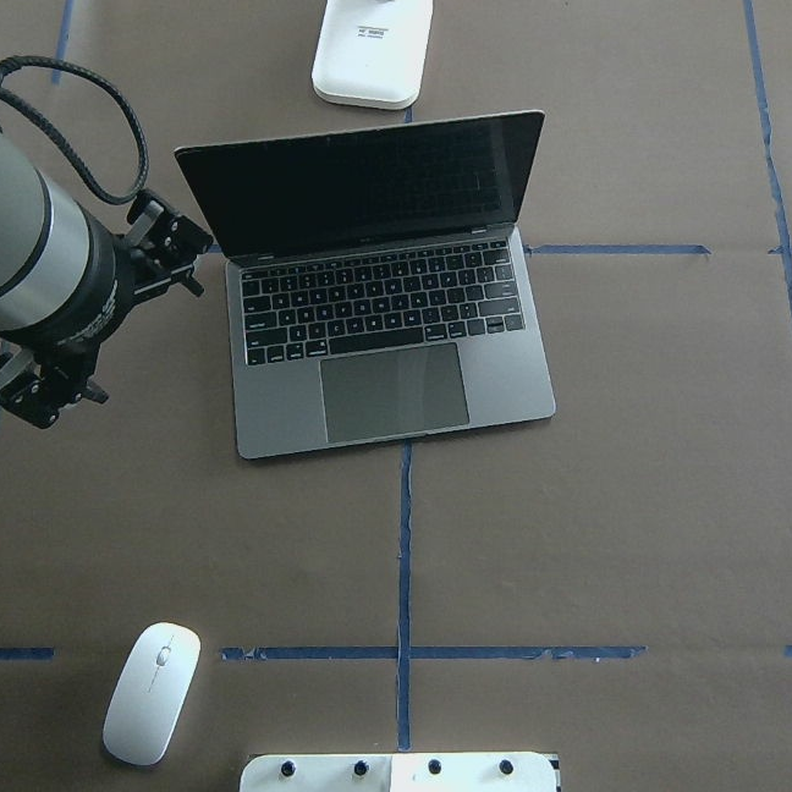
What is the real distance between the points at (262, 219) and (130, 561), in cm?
36.4
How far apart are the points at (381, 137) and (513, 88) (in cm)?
16.8
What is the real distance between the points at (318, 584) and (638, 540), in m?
0.298
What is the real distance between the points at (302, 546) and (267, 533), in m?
0.035
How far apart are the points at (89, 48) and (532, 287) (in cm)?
57.7
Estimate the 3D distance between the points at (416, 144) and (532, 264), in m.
0.184
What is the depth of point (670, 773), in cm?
72.5
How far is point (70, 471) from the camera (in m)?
0.813
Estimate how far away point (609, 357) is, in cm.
85.7
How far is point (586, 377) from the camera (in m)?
0.853
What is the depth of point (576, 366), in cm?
85.5
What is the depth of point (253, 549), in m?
0.789
